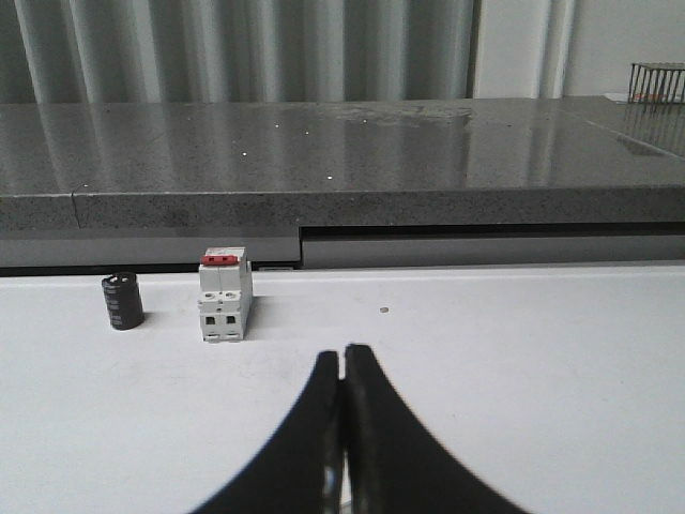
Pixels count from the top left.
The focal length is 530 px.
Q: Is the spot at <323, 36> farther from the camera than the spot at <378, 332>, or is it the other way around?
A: the spot at <323, 36>
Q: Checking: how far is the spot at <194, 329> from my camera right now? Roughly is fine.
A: approximately 49 centimeters
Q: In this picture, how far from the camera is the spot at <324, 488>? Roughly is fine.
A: approximately 7 centimeters
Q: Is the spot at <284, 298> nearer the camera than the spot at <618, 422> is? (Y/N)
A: N
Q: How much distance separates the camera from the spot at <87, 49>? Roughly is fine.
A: approximately 100 centimeters
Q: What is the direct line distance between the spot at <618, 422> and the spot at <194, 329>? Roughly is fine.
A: approximately 35 centimeters
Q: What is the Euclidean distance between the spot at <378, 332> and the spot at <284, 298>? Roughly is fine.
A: approximately 11 centimeters
